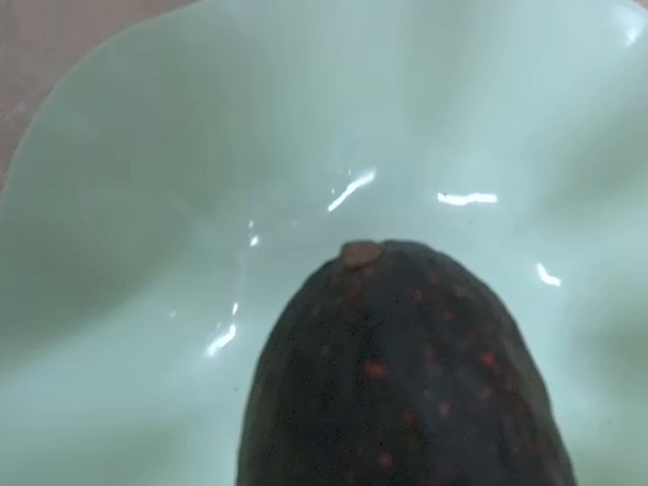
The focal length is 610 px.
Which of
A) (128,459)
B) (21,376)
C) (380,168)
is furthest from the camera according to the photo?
(380,168)

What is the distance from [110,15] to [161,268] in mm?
86

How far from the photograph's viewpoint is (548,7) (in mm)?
158

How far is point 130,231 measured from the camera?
174mm

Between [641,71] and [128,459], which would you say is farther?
[128,459]

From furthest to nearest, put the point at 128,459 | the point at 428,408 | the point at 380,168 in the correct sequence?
the point at 380,168
the point at 128,459
the point at 428,408

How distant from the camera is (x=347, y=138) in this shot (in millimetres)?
196

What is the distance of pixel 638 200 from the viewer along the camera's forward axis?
184 mm

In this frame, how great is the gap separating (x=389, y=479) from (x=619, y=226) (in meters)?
0.15

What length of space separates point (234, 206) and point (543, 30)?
104 millimetres

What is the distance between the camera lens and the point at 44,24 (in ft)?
0.70

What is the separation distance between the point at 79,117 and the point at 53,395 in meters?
0.06

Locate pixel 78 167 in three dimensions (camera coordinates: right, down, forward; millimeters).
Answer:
(-58, -18, 160)

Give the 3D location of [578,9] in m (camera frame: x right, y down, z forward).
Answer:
(0.069, -0.059, 0.154)

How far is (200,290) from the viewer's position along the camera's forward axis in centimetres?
19.7

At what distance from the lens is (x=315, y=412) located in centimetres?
7.8

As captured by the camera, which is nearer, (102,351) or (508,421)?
(508,421)

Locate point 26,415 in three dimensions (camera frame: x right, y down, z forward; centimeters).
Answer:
(-6.7, 3.6, 15.8)

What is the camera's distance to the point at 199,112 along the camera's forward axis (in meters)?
0.17

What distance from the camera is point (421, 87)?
18.7cm

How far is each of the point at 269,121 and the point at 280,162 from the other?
15 millimetres

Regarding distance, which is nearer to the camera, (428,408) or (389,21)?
(428,408)

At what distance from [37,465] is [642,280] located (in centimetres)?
17.7
